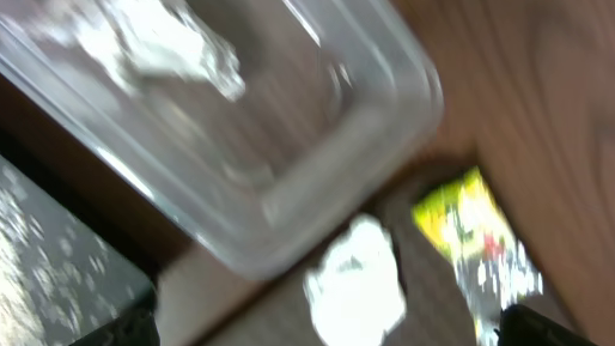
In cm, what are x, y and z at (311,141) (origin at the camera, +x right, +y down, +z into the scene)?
(0.3, -2.2, 27.6)

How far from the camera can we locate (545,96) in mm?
302

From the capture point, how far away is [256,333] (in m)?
0.297

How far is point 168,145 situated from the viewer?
0.854ft

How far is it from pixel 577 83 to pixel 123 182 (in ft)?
1.147

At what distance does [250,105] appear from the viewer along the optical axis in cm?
26.4

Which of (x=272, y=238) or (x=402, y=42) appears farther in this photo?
(x=272, y=238)

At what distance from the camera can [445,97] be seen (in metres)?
0.288

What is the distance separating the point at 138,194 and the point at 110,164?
25 millimetres

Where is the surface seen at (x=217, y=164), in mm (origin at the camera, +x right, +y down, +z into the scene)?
(-61, -6, 268)

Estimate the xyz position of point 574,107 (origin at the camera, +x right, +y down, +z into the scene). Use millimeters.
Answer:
(219, -54, 308)

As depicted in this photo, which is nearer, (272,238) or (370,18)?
(370,18)

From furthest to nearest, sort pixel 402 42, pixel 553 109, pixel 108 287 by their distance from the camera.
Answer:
pixel 553 109
pixel 108 287
pixel 402 42

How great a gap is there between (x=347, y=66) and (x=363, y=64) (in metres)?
0.012

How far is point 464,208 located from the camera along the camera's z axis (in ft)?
0.947

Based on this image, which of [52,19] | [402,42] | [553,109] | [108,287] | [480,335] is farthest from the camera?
[480,335]

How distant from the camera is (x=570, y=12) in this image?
291mm

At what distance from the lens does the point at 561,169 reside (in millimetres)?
317

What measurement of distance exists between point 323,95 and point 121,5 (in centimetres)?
13.4

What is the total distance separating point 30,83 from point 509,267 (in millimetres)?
357

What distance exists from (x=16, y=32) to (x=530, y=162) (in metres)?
0.367

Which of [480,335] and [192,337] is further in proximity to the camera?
[480,335]

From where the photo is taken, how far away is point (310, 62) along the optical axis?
0.871 feet
